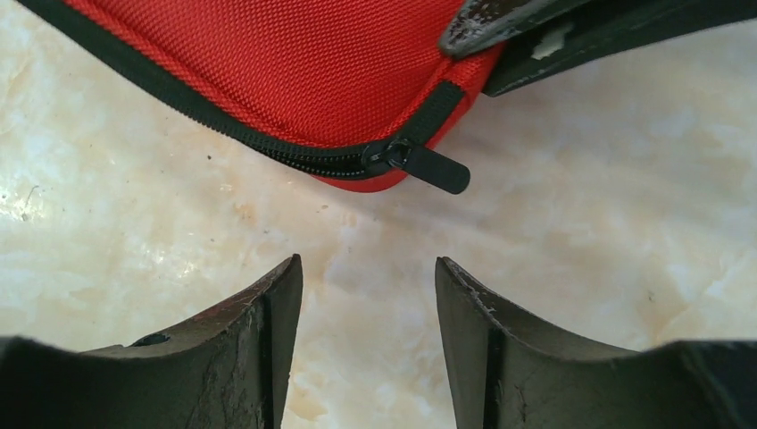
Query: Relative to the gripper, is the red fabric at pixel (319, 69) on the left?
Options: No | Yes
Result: Yes
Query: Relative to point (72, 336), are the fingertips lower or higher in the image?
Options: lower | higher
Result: higher
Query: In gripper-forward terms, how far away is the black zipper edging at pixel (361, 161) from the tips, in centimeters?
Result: 1.1 cm
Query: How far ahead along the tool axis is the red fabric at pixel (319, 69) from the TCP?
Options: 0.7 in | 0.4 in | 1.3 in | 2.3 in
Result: 1.3 in
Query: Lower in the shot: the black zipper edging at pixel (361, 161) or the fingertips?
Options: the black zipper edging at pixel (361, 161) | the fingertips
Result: the fingertips
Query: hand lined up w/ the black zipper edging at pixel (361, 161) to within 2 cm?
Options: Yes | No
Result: No
